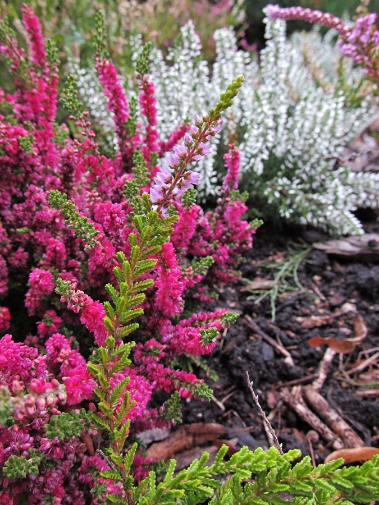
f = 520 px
Q: What's the camera's distance to the brown stem at (x=264, y=415)?
(1) 1369 millimeters
(2) 408 millimeters
(3) 223 millimeters
(4) 748 millimeters
A: 3
Q: What's the camera's distance to the dead leaf at (x=186, y=439)?
(1) 459 millimeters
(2) 299 millimeters
A: 2
Q: What's the camera's distance to the pink heather flower at (x=114, y=99)?
(1) 75 millimeters
(2) 298 millimeters
(3) 594 millimeters
(4) 150 millimeters
A: 2
Q: What's the camera's distance to the wood chip at (x=309, y=416)?
(1) 323 millimeters
(2) 120 millimeters
(3) 197 millimeters
A: 1
Q: Would you mind estimating how wide the wood chip at (x=309, y=416) is in mm? Roughly is fine.
A: 7 millimeters.
Q: How wide is the brown stem at (x=264, y=415) from the gripper's point of view in mm? Roughly is fine.
A: 2 millimeters.
Q: Measure the dead leaf at (x=186, y=439) to the pink heather flower at (x=114, y=99), straight line.
(1) 395 millimeters
(2) 103 millimeters
(3) 201 millimeters
A: 3
